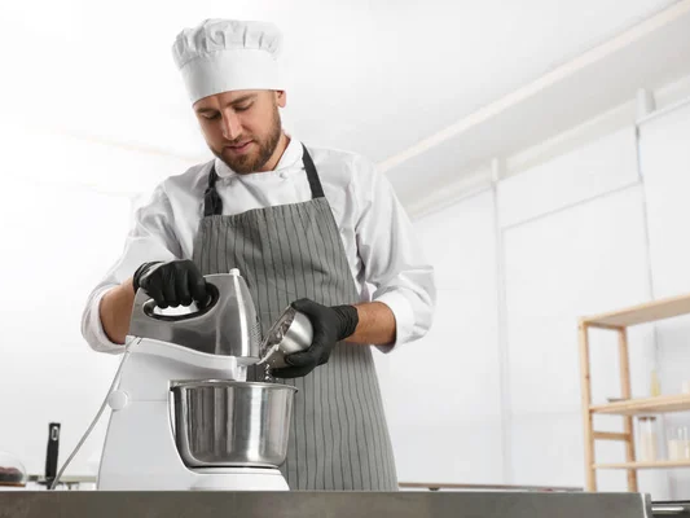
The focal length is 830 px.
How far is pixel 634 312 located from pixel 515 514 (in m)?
3.46

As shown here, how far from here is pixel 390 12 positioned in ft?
13.2

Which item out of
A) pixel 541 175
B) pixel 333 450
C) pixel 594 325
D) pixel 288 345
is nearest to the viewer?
pixel 288 345

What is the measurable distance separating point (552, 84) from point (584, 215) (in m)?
0.77

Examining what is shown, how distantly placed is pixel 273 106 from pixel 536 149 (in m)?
3.88

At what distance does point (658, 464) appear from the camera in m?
3.64

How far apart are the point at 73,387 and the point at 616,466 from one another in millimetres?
3348

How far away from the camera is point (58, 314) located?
530 centimetres

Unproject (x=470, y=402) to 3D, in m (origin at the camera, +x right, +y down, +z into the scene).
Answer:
(0.81, 0.93, 5.37)

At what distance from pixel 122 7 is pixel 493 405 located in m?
3.15

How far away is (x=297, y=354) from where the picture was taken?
1.07 m

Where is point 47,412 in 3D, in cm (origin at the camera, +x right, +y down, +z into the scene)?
(-185, 96, 518)

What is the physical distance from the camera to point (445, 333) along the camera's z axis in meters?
5.69

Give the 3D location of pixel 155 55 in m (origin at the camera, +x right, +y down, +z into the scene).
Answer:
(-1.01, -1.09, 4.44)

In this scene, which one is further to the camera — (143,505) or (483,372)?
(483,372)

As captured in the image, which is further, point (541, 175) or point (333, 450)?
point (541, 175)

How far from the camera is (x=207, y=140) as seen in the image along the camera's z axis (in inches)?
59.1

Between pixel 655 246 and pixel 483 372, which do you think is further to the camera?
pixel 483 372

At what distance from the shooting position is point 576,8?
3.93 meters

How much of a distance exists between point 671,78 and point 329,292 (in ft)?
11.5

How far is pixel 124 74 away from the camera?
15.1 ft

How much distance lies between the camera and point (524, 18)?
13.2 feet

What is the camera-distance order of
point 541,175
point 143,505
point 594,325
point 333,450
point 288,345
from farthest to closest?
point 541,175, point 594,325, point 333,450, point 288,345, point 143,505
